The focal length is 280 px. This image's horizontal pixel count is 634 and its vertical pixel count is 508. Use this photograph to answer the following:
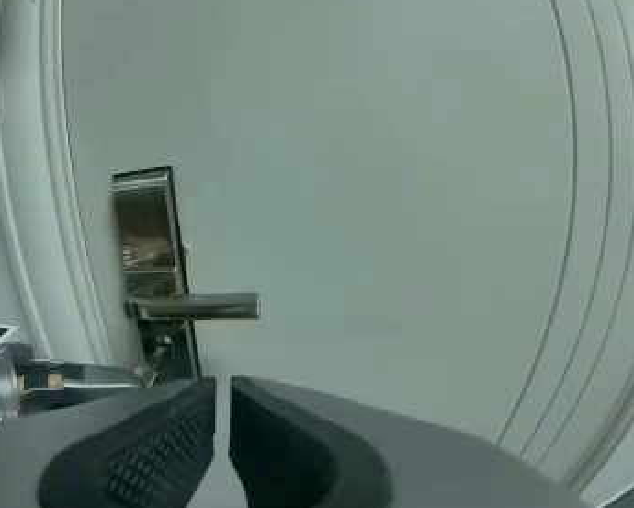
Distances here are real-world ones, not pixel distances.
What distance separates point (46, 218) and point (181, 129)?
0.639ft

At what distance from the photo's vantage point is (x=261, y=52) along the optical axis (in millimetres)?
218

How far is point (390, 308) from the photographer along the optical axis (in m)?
0.291

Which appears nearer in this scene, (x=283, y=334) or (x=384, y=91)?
(x=384, y=91)

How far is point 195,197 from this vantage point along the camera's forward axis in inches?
9.59

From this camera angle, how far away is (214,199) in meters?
0.246

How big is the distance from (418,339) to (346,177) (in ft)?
0.611

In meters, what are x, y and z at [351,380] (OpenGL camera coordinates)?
(0.044, -0.141, -0.311)

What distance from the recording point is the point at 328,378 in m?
0.308

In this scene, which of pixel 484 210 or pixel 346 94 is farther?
pixel 484 210

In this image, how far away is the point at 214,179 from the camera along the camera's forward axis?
24.2 cm

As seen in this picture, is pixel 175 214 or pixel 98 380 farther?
pixel 175 214

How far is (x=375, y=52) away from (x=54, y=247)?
0.401 meters

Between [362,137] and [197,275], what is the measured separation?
0.681ft

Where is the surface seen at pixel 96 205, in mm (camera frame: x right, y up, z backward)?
(-232, 54, -231)

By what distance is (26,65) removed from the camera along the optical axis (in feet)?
0.533

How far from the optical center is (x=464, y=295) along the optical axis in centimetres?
29.5

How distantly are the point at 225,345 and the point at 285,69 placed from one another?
286 mm

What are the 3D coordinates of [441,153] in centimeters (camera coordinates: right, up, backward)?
(12.0, 9.1, -25.7)

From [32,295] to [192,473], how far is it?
0.339 meters

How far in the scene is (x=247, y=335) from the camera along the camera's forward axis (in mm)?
285
